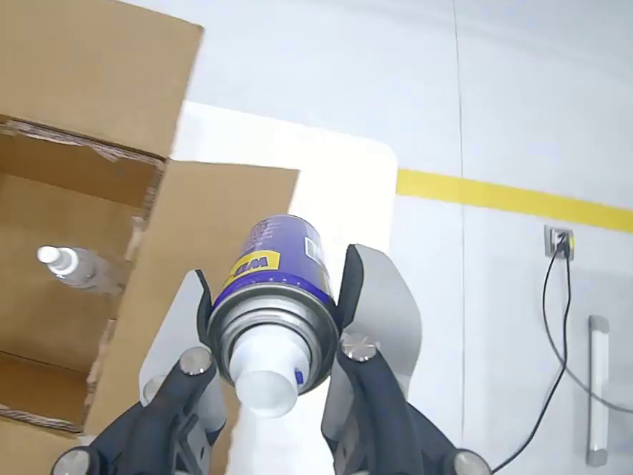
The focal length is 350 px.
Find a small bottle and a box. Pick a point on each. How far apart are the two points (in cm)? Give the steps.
Small bottle: at (76, 266), depth ~ 34.8 cm
Box: at (13, 119), depth ~ 30.3 cm
Difference across the image ~ 13.8 cm
Depth difference = 34.8 - 30.3 = 4.5 cm
Total distance = sqrt(difference across the image**2 + depth difference**2) = sqrt(13.8**2 + 4.5**2) = 14.5 cm
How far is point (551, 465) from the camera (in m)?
0.99
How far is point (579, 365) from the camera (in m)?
1.06
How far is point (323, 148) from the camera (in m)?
0.50
